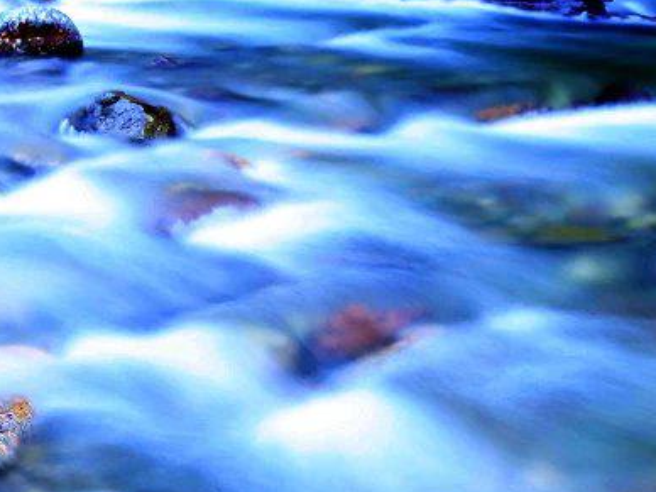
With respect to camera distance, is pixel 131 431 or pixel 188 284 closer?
pixel 131 431

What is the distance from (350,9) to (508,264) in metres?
5.65

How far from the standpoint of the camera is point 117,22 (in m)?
10.3

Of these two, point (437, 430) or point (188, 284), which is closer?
point (437, 430)

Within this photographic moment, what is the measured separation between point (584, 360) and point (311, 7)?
261 inches

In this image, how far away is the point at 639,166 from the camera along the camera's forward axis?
22.0ft

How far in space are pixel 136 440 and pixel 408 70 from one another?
507cm

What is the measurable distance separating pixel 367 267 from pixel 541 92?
3143 mm

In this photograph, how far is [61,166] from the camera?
6791 mm

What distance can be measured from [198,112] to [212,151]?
0.89 m

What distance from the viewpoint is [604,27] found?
9.70m

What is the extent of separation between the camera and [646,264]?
542 cm

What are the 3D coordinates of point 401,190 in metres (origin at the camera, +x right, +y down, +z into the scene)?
(0.36, -0.27, 6.50)

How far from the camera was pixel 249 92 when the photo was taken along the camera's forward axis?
826cm

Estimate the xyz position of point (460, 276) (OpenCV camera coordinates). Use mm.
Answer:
(534, 122, 5342)

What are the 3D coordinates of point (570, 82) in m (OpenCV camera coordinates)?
(1.53, -1.03, 8.34)

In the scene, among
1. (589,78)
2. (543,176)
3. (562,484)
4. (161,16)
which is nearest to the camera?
(562,484)

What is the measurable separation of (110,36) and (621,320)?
5834 mm

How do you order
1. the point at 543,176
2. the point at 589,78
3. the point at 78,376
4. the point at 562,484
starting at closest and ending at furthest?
1. the point at 562,484
2. the point at 78,376
3. the point at 543,176
4. the point at 589,78

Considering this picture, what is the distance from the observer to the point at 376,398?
4.42 meters

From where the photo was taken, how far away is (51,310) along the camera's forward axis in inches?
202

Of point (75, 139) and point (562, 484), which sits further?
point (75, 139)

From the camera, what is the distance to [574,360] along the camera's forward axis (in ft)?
15.4
